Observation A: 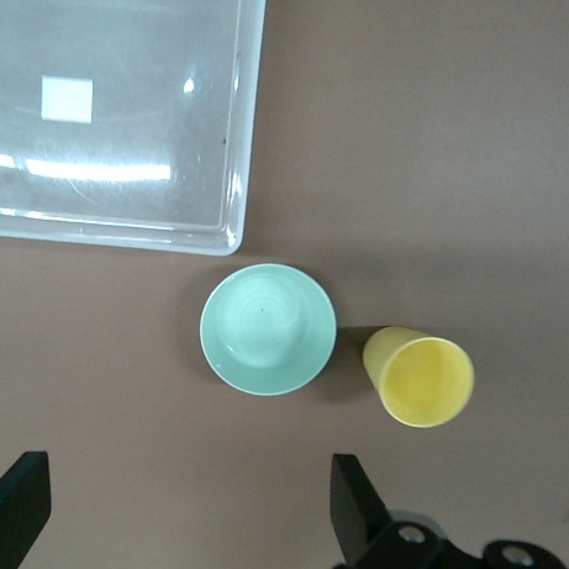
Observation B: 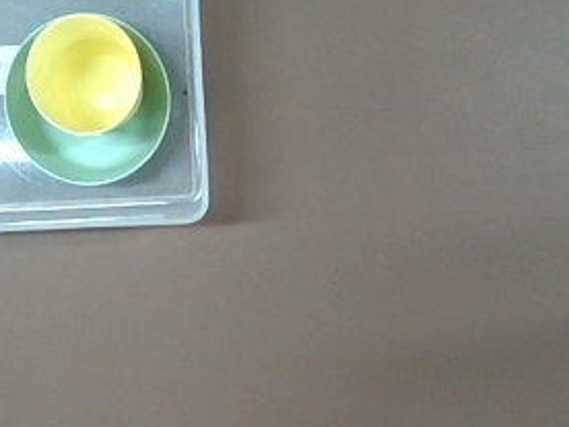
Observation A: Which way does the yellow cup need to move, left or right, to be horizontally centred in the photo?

left

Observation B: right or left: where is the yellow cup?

left

